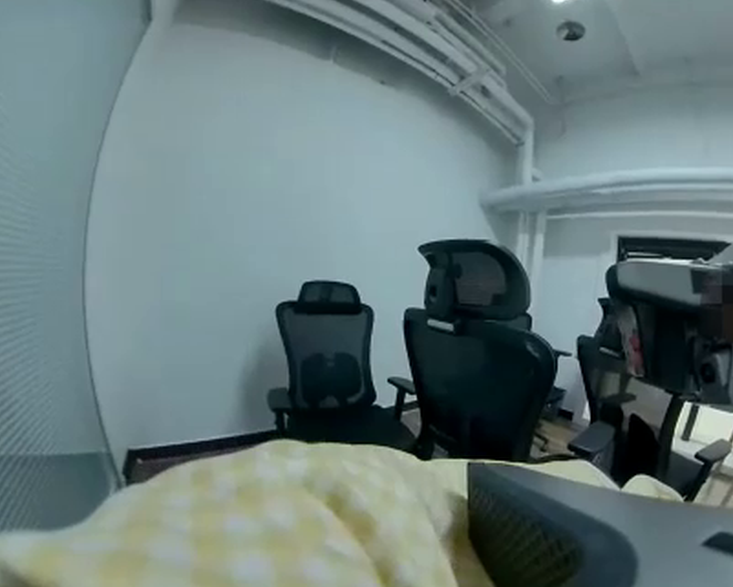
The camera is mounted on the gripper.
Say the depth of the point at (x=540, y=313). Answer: Looks like 226.4 centimetres.
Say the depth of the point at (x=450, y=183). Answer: Looks like 229.9 centimetres.
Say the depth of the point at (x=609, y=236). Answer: Looks like 184.0 centimetres.
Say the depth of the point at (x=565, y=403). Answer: Looks like 198.4 centimetres.
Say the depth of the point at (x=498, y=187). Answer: Looks like 261.2 centimetres.
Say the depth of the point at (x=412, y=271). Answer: Looks like 214.4 centimetres.
